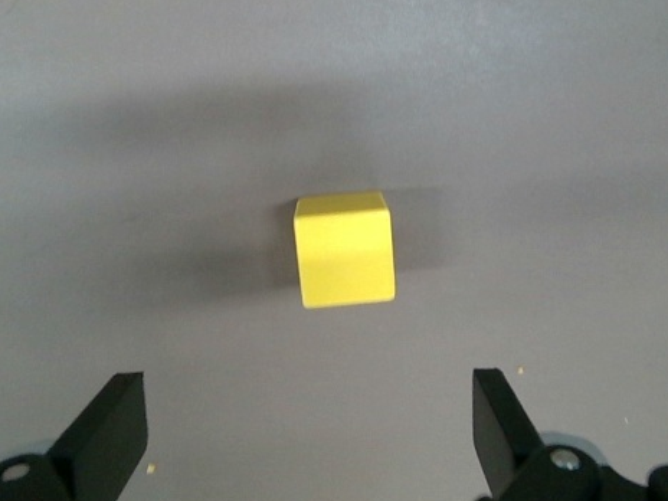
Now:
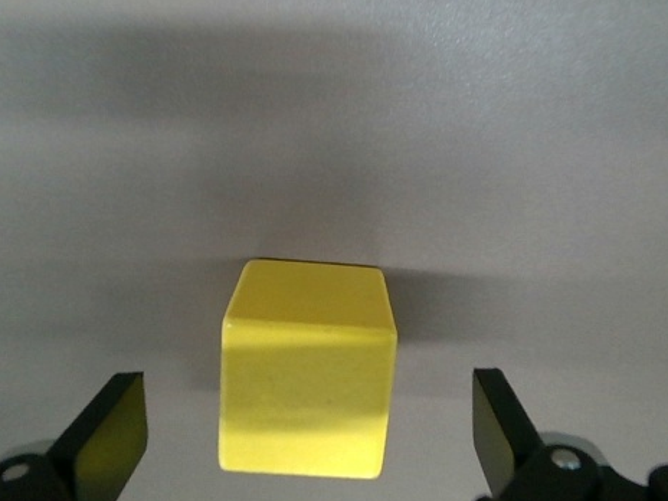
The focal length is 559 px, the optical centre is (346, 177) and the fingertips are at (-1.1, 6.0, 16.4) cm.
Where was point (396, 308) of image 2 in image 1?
[391, 207]
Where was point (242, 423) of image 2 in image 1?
[312, 275]
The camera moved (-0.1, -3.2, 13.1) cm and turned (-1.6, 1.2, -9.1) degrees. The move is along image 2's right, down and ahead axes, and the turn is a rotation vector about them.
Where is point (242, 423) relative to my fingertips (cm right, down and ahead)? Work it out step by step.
Same point in image 1: (312, 275)
Lens distortion: small
With the camera's turn undone = (312, 275) rotated by (1.6, -1.2, 9.1) degrees = (287, 252)
Shift in y = 252 - 423 = -171 px
Pixels from centre = 252 - 177 = 75 px
Depth = (focal length * move down - pixels from centre * move ahead) / shift = (559 * (-3.2) - 75 * 13.1) / (-171) = (-1788.8 - 982.5) / (-171) = -2771.3 / (-171) = 16.2 cm
Right of the camera = (x - centre x) * depth / focal length = (242 - 346) * 16.2 / 559 = -3.0 cm
Down from the camera = (y - centre y) * depth / focal length = (423 - 177) * 16.2 / 559 = 7.1 cm
Offset = (right, down, depth) - fingertips = (-3.0, 7.1, 16.2) - (-1.1, 6.0, 16.4) = (-1.9, 1.1, -0.2) cm
Between the fingers? maybe
